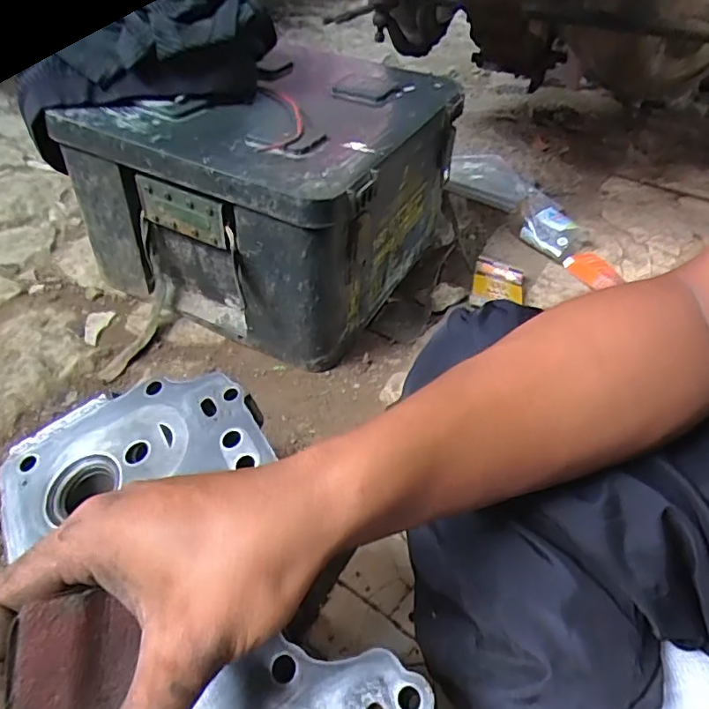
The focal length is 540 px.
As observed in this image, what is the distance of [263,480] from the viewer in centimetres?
21.3

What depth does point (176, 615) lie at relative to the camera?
0.185 m

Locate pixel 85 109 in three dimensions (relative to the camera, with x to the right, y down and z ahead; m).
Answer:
(-0.269, -0.245, 0.538)

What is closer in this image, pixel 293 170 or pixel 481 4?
pixel 293 170

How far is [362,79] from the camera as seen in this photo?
2.155ft

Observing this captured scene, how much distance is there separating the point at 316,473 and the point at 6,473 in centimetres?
26.7

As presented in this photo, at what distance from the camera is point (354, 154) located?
52.9 centimetres

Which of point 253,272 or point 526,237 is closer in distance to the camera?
point 253,272

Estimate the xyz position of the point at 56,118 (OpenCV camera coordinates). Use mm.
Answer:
(-296, -234, 535)

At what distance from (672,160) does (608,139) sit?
13.8 cm

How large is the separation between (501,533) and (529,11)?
0.738 meters

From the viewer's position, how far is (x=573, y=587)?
284 mm

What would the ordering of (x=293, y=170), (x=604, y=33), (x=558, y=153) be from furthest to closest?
(x=558, y=153) > (x=604, y=33) > (x=293, y=170)

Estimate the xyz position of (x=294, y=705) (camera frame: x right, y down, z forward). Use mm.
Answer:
(-29, 166, 255)

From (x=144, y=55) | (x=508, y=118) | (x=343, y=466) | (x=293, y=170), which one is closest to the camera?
(x=343, y=466)

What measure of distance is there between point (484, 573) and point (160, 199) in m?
0.466

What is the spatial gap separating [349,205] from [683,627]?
392mm

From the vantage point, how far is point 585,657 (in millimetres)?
275

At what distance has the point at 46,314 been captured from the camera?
0.655m

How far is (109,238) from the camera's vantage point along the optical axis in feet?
2.090

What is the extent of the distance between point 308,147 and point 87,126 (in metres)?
0.219

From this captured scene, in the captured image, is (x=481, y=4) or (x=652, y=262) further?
(x=652, y=262)

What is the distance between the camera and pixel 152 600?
0.189m
